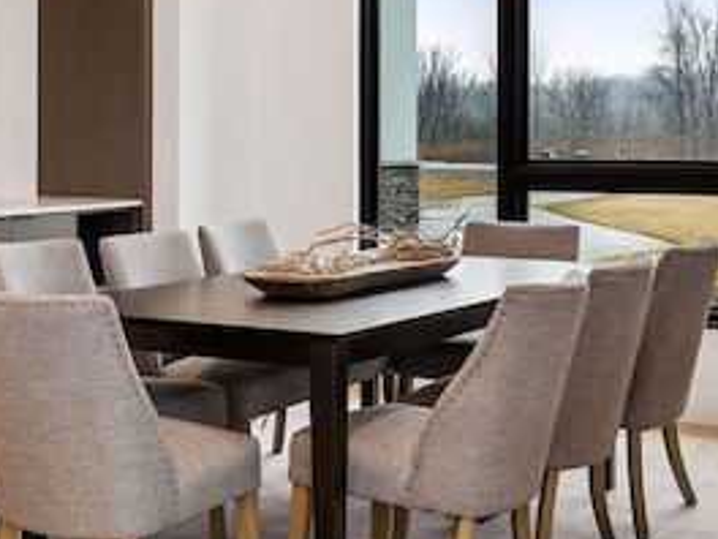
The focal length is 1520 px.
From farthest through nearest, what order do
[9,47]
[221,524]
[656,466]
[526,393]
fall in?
[9,47]
[656,466]
[221,524]
[526,393]

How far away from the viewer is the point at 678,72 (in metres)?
6.28

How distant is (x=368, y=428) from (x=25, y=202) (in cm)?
308

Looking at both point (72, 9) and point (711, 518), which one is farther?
point (72, 9)

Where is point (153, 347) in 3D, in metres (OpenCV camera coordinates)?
(-0.49, 0.18, 3.62)

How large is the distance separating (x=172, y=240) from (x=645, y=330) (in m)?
1.53

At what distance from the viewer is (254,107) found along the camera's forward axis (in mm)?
7121

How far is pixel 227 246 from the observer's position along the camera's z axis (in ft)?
16.8

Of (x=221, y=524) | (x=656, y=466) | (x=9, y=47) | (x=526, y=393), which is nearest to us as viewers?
(x=526, y=393)

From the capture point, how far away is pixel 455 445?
3.36 m

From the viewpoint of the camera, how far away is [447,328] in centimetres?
384

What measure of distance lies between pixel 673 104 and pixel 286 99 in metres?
1.78

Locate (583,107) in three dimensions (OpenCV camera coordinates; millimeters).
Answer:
(948, -688, 6486)

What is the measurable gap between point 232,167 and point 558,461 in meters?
3.48

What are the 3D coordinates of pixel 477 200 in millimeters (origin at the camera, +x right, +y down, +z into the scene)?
(520, -309, 6757)

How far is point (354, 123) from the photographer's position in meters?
6.87

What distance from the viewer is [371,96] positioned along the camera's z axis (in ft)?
22.7

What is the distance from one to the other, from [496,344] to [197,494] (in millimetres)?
725

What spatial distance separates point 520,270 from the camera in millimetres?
4804

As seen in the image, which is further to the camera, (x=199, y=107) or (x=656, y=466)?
(x=199, y=107)

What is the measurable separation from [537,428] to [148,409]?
0.87m

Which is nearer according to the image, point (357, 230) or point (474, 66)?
point (357, 230)

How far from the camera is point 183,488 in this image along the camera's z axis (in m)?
3.30
